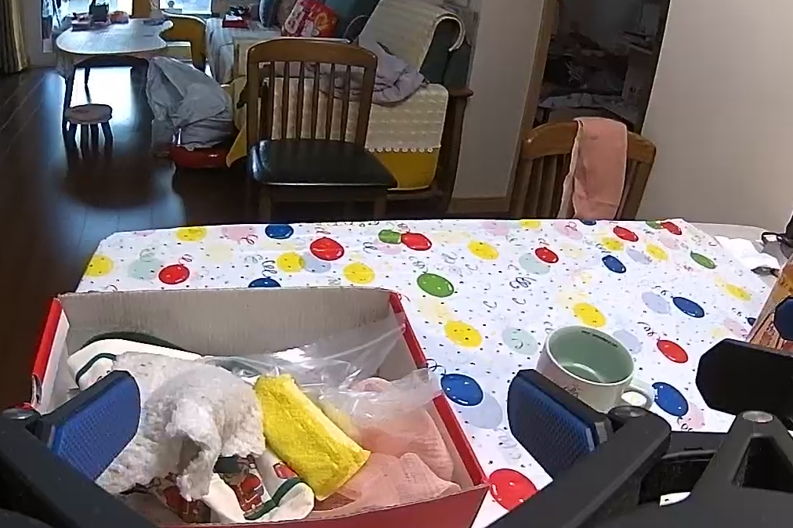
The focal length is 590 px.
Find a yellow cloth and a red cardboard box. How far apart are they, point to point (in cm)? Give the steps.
Yellow cloth: pixel (312, 439), depth ≈ 34.9 cm
Red cardboard box: pixel (453, 424), depth ≈ 35.2 cm
Gap across the image ≈ 8.9 cm
Depth gap = 35.2 - 34.9 = 0.3 cm
Straight-line distance = √(gap across the image² + depth gap²) = √(8.9² + 0.3²) = 8.9 cm
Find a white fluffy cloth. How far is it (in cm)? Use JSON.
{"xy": [194, 412], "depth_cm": 25.9}
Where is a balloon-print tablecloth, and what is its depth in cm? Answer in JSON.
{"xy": [527, 279], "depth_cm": 71.7}
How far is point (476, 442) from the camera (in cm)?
47.2
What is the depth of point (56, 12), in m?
4.60
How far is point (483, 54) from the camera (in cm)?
225.1
